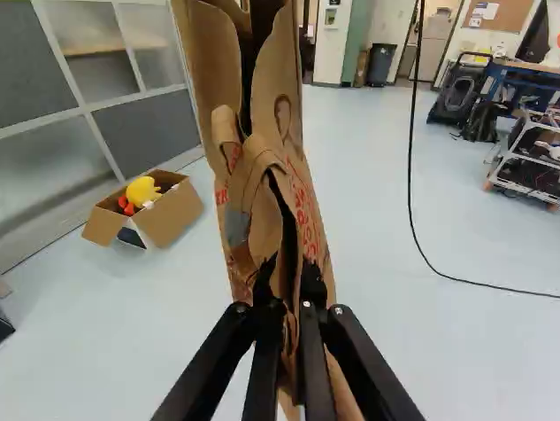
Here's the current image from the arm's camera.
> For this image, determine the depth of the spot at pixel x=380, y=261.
~125.1cm
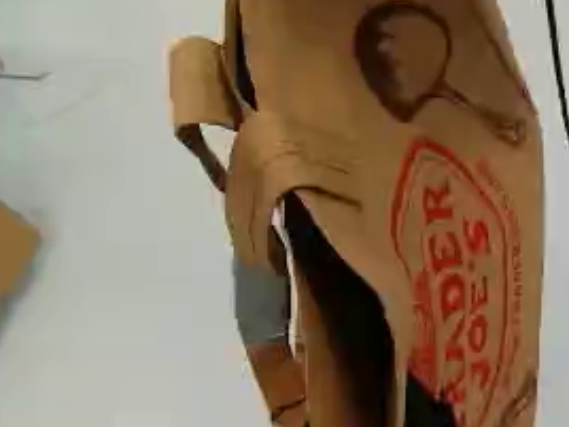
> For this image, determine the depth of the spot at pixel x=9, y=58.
~232.8cm
